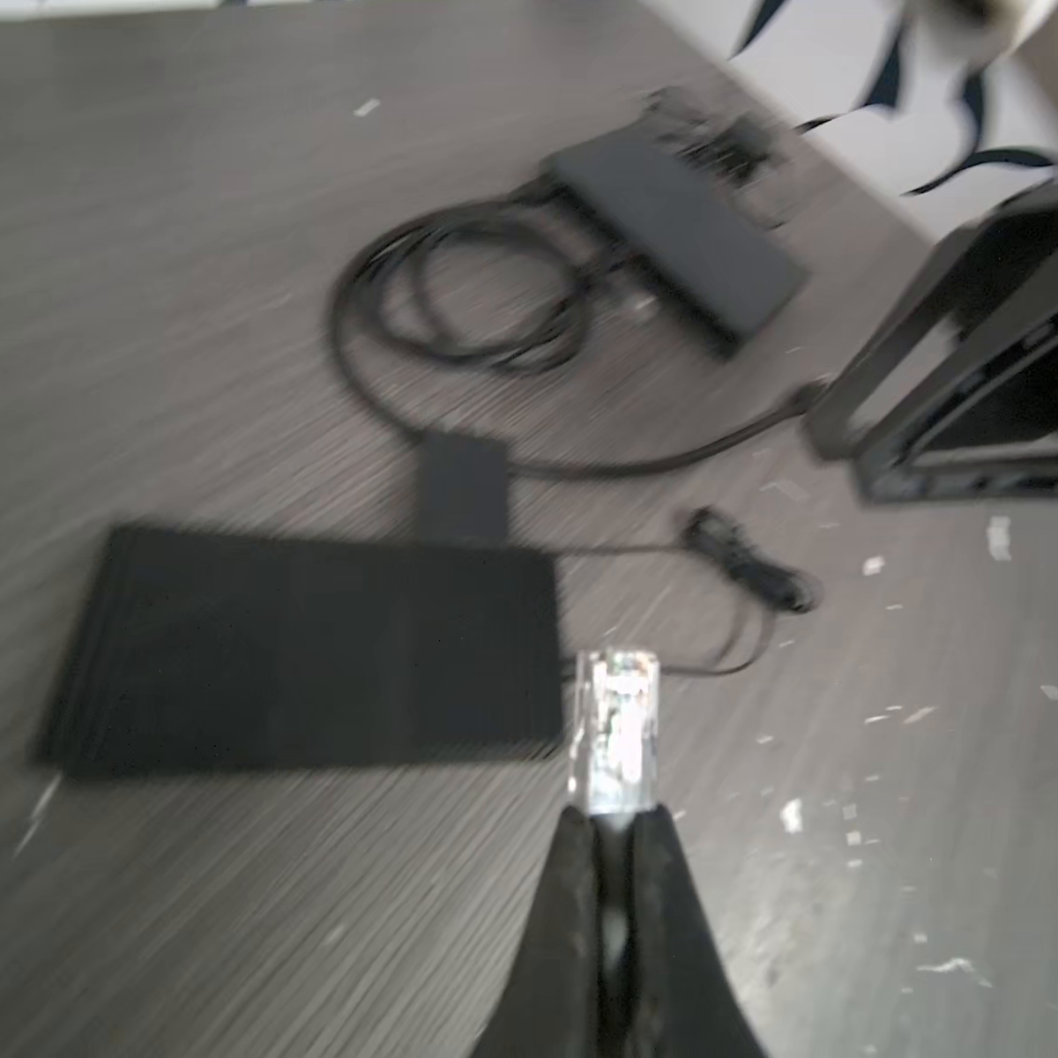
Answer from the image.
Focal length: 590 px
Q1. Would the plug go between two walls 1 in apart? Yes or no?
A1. yes

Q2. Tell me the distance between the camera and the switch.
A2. 7.1 in

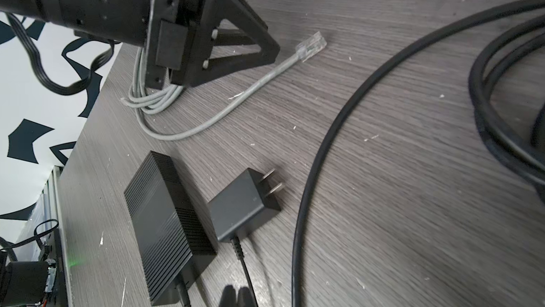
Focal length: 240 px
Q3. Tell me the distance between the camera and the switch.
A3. 9.0 in

